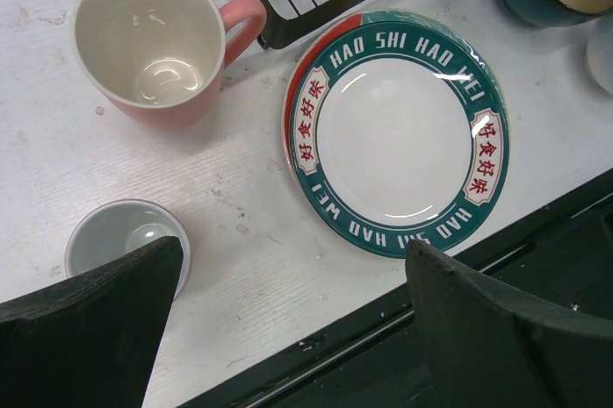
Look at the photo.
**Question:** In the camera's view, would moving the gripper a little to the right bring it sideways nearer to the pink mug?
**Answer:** No

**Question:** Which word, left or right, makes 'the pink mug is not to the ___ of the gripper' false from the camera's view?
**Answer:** Left

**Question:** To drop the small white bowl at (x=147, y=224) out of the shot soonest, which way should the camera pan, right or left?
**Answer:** Right

